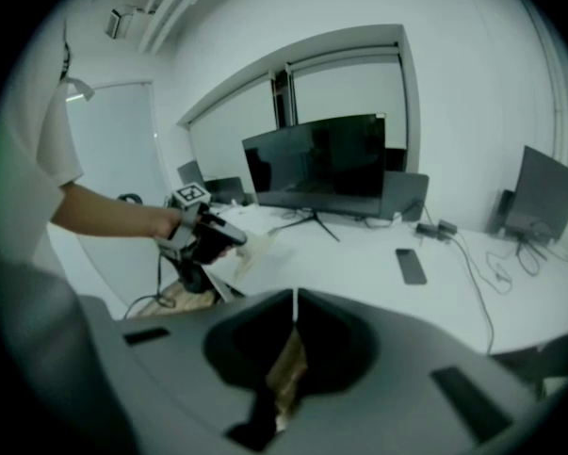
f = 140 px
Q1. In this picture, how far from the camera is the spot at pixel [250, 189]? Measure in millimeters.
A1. approximately 1292mm

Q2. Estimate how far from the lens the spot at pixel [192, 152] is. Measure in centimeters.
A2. approximately 153.6cm

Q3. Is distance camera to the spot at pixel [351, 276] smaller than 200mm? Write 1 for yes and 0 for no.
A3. 0

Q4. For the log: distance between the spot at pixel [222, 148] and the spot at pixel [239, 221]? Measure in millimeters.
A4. approximately 871mm

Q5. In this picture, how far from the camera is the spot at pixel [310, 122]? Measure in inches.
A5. approximately 16.6in

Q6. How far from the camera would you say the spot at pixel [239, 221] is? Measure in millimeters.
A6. approximately 902mm

